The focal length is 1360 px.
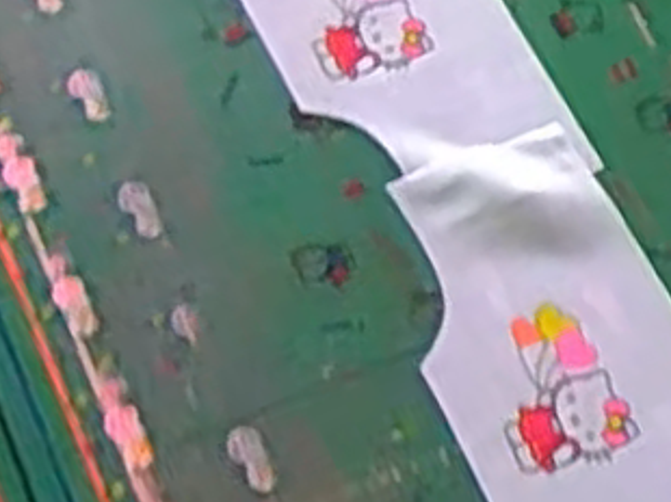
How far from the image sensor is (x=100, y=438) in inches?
26.62

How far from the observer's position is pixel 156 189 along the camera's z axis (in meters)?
0.733

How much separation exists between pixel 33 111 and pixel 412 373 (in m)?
0.254

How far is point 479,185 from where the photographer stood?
73.9 cm

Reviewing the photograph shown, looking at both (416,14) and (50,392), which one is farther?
(416,14)

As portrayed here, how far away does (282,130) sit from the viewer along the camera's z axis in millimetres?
749

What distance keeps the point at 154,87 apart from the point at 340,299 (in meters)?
0.164

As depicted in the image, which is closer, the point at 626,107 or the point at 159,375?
the point at 159,375

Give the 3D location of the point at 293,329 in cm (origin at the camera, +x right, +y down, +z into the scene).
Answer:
(-2.2, 4.1, 70.1)

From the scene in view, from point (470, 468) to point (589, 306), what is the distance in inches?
4.28

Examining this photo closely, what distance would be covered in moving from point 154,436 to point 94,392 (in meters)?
0.040

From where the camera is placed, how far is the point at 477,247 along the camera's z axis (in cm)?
72.5

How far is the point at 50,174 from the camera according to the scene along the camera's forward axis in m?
0.738

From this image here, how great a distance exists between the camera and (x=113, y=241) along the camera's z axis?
72.1 centimetres

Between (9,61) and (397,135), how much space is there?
21.8 centimetres

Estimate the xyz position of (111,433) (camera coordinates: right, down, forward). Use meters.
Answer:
(-0.111, 0.091, 0.677)

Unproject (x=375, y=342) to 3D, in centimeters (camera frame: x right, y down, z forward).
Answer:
(2.1, 4.7, 70.0)

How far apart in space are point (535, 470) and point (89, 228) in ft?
0.867

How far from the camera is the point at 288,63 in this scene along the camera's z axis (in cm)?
76.4

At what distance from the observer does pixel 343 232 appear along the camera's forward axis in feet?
2.380
